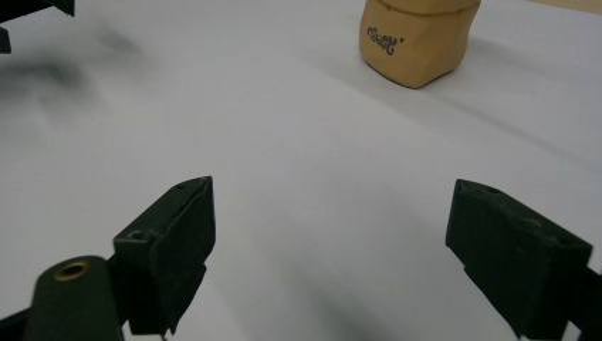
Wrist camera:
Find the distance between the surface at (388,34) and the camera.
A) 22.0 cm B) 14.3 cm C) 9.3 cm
A
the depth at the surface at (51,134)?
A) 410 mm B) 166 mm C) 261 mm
C
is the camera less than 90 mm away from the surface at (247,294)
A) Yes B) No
B
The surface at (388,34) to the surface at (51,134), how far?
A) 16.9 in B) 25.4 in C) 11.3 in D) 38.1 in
C
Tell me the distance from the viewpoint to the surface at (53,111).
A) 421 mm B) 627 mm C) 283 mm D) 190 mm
C
